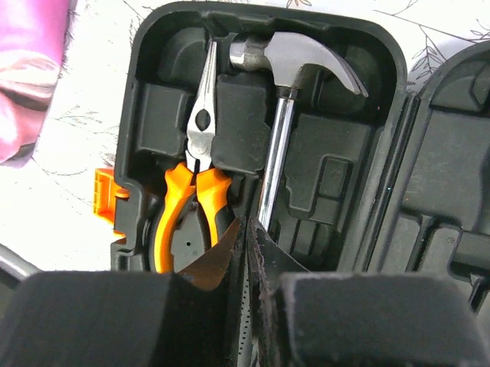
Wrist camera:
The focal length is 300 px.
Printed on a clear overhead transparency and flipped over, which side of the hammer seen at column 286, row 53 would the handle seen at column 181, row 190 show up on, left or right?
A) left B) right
B) right
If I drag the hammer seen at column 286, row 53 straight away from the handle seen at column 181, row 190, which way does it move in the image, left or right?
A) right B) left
A) right
